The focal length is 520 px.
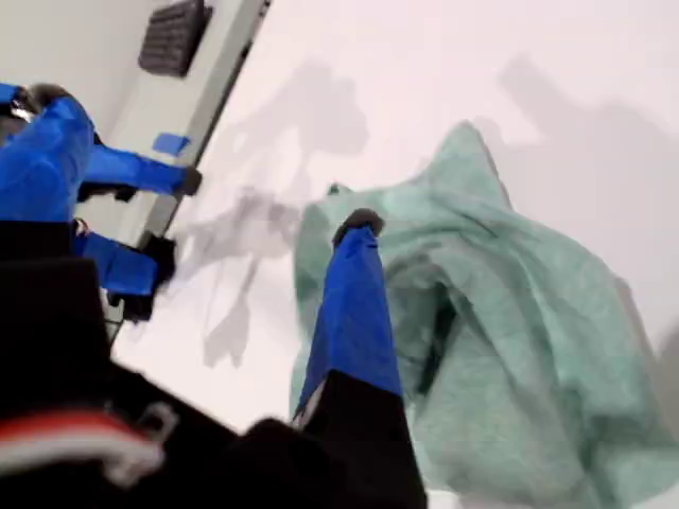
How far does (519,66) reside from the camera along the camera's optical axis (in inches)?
14.08

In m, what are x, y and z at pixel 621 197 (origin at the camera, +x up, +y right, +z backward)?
(0.029, 0.147, -0.270)

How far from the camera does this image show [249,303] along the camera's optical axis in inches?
18.59

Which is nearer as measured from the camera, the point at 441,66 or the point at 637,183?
the point at 637,183

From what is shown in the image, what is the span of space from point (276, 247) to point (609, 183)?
0.927 ft

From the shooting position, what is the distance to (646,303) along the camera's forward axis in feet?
0.790

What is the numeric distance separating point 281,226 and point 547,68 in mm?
254

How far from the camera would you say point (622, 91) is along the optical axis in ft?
0.969

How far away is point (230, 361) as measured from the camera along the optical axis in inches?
18.04

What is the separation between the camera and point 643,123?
0.914 feet

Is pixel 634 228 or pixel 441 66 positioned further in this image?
pixel 441 66

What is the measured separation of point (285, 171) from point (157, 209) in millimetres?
266

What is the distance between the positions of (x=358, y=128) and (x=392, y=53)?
0.258 ft

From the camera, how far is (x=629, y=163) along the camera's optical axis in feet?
0.900

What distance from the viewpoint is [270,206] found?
20.07 inches

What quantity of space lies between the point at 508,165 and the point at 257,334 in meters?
0.246

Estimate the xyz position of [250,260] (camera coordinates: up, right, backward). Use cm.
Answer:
(-0.5, -8.2, -49.8)

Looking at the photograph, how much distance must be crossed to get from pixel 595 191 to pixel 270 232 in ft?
0.958

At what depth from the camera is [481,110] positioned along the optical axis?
0.364 metres

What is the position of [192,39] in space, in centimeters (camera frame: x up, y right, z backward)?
(34.2, -22.7, -83.1)

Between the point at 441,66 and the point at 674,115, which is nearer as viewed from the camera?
the point at 674,115
